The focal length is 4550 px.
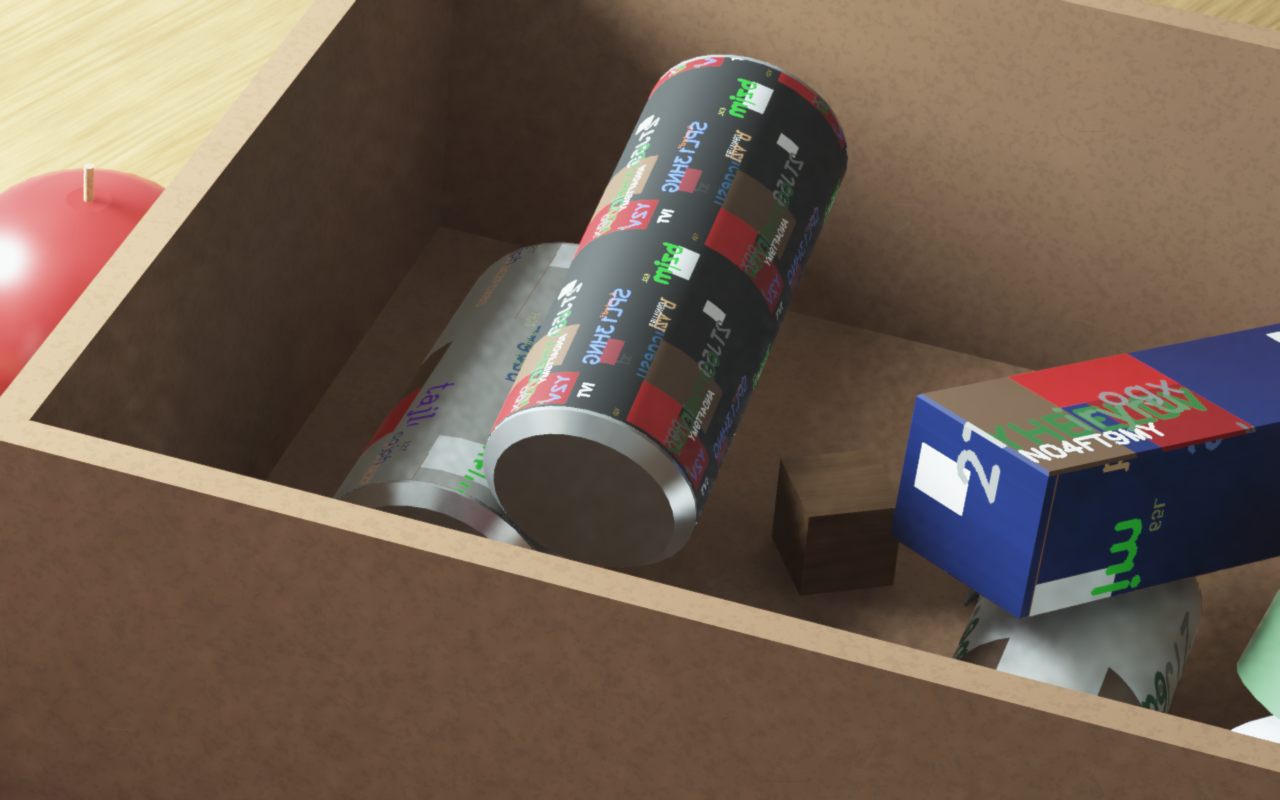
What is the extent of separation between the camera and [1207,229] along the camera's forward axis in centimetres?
122.1

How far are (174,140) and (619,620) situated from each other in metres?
0.399

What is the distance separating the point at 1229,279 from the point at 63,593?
0.361 metres

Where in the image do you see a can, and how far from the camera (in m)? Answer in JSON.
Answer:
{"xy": [667, 313], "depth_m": 1.074}

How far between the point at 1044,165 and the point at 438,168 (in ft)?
0.577

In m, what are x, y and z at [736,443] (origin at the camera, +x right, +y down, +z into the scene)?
(0.026, 0.012, 1.225)

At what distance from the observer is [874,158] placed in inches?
48.90

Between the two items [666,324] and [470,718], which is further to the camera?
[666,324]

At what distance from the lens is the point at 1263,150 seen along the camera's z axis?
1202 mm

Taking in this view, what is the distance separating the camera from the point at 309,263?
1.187m

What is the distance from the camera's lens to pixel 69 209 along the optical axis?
1.164 metres

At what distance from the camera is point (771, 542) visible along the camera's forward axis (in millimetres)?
1190

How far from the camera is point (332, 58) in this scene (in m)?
1.164

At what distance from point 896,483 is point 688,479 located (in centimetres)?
16.7

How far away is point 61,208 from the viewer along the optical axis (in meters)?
1.165

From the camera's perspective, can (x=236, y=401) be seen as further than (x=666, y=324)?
Yes

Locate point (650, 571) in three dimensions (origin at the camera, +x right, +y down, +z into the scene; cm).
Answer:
(0.3, 4.4, 117.6)

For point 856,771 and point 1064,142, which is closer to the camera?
point 856,771
